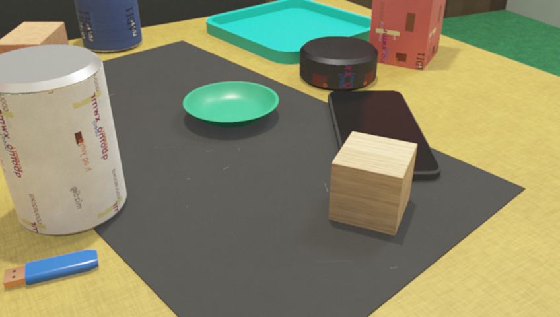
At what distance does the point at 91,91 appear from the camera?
12.60 inches

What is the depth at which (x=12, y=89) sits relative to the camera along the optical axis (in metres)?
0.30

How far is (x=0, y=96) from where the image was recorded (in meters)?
0.30

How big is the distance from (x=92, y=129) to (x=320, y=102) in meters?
0.26

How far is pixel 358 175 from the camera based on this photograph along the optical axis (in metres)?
0.34

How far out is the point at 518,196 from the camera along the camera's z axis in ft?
1.29

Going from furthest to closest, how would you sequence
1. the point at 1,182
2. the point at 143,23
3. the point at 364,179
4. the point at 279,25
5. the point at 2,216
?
the point at 143,23
the point at 279,25
the point at 1,182
the point at 2,216
the point at 364,179

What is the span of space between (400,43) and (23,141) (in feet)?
1.41

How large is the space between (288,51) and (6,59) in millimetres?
345

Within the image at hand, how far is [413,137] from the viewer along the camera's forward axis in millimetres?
452

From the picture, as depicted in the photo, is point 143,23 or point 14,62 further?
point 143,23

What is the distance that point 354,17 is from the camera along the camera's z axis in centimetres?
74.6

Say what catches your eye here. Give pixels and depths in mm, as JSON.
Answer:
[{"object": "can", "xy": [59, 140], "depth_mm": 316}, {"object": "USB stick", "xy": [51, 268], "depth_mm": 319}, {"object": "cube", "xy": [372, 182], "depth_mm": 340}]

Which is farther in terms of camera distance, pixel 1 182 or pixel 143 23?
pixel 143 23

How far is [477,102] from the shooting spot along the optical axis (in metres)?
0.54

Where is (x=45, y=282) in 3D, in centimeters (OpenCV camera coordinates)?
(-14.2, 7.5, 31.9)

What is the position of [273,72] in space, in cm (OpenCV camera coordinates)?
(-0.7, -9.8, 60.5)

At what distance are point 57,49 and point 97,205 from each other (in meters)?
0.10
